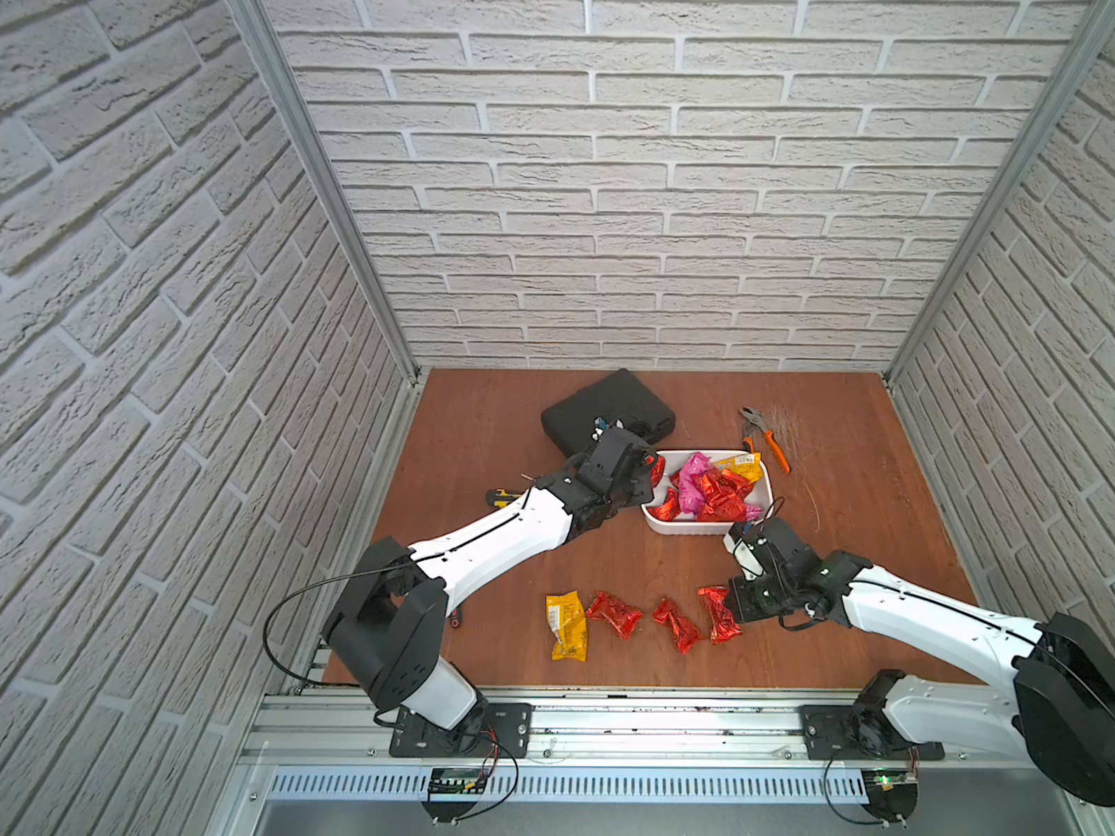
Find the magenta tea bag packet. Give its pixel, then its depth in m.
(696, 463), 0.982 m
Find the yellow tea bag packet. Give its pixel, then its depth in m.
(567, 615), 0.812 m
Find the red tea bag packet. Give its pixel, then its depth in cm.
(623, 619), 82.7 cm
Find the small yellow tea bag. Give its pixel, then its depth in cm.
(747, 464), 96.9 cm
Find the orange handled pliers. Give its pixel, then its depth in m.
(753, 419), 1.136 m
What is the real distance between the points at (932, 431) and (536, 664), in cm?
95.3
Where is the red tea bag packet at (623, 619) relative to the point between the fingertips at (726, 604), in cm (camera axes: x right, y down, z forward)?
-17.2, 1.6, -2.2
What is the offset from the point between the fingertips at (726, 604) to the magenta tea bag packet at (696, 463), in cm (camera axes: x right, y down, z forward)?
-3.2, -22.6, 13.3
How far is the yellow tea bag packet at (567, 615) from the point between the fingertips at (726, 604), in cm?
26.4
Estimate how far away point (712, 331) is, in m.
1.182
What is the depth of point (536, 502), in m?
0.582
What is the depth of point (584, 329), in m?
1.175
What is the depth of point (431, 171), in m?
0.902
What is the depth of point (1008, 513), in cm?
89.4
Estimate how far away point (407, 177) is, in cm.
90.7
